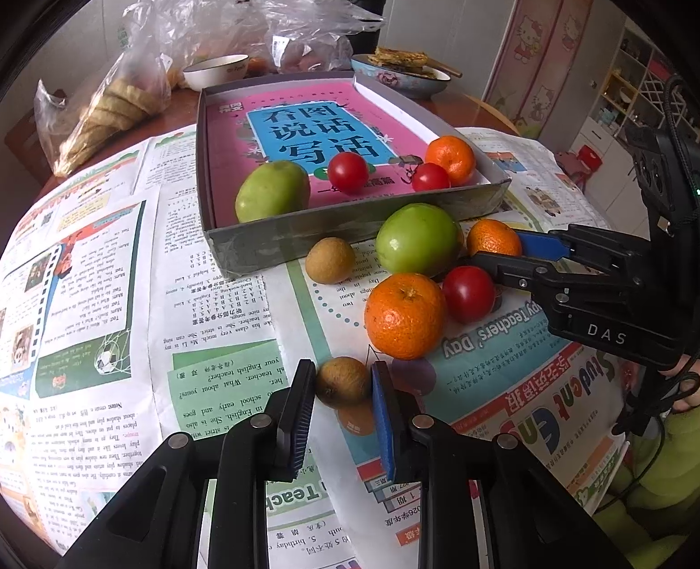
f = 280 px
- Out of the point at <256, 96> and the point at <139, 391>, which one is the farther away?
- the point at <256, 96>
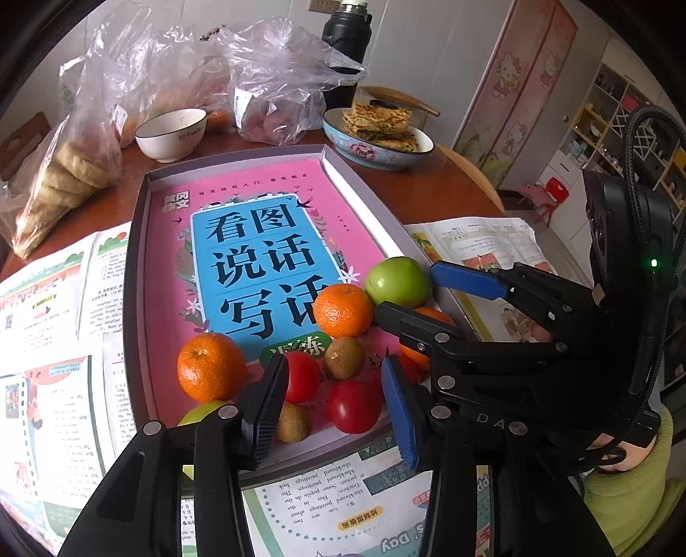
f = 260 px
- Out of the point at <398, 80> and the point at <419, 511>, which one is the farther away?
- the point at <398, 80>
